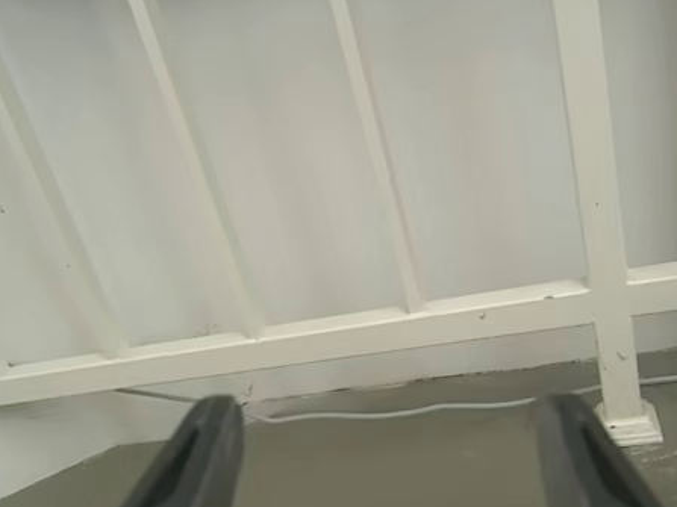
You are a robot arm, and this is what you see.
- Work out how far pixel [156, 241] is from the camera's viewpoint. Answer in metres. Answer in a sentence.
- From the look of it, pixel [156, 241] is 1.110 m from the camera.
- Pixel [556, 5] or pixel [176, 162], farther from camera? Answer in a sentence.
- Checking pixel [556, 5] against pixel [176, 162], the farther from the camera turns out to be pixel [176, 162].
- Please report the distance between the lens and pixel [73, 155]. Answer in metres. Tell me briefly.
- Pixel [73, 155] has a depth from the camera of 1.044 m.
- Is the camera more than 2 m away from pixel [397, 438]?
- Nope
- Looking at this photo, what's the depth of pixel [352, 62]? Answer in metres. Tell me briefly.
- From the lens, pixel [352, 62] is about 0.726 m away.
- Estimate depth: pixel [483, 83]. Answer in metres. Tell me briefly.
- Pixel [483, 83] sits 0.944 m from the camera.
